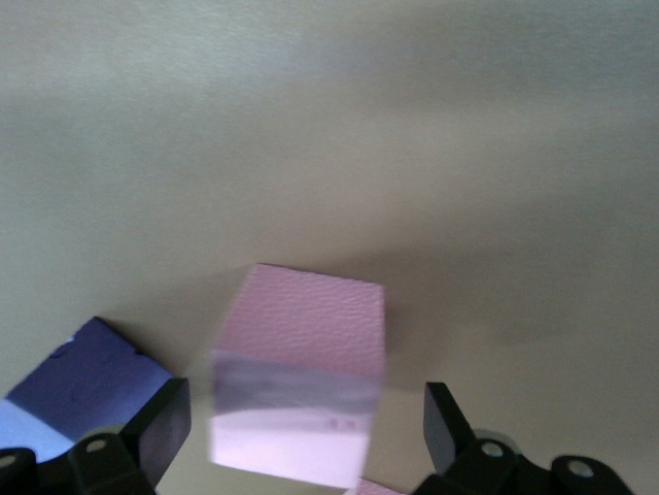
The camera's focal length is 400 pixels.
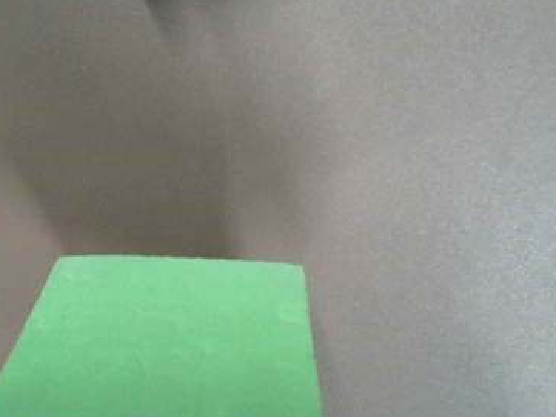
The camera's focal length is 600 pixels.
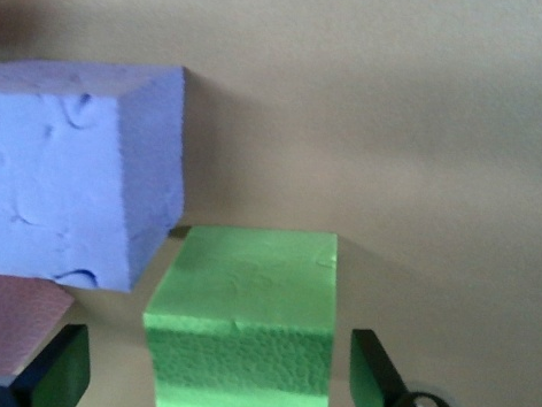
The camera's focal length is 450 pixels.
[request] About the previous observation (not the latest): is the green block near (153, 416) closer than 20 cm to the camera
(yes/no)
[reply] yes
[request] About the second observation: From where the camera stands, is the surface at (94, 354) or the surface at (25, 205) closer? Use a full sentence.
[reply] From the camera's viewpoint, the closer of the surface at (94, 354) and the surface at (25, 205) is the surface at (94, 354).
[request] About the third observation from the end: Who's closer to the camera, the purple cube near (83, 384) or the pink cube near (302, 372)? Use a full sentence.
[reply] Of the two, the purple cube near (83, 384) and the pink cube near (302, 372), the one nearest the camera is the pink cube.
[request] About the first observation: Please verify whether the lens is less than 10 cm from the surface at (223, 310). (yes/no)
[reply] no
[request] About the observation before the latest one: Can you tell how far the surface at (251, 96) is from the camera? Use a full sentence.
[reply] In camera coordinates, the surface at (251, 96) has a depth of 19.5 cm.
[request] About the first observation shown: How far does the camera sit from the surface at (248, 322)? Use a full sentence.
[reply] The surface at (248, 322) has a depth from the camera of 15.0 cm.
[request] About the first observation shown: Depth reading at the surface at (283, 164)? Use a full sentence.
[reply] The camera is separated from the surface at (283, 164) by 16.6 cm.
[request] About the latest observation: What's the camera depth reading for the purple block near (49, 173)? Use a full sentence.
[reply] The purple block near (49, 173) appears at a camera distance of 11.9 cm.
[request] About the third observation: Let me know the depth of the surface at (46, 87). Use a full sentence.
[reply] The surface at (46, 87) is at a depth of 11.7 cm.
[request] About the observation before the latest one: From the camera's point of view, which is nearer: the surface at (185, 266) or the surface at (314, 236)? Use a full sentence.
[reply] Out of the surface at (185, 266) and the surface at (314, 236), closest to the camera is the surface at (185, 266).
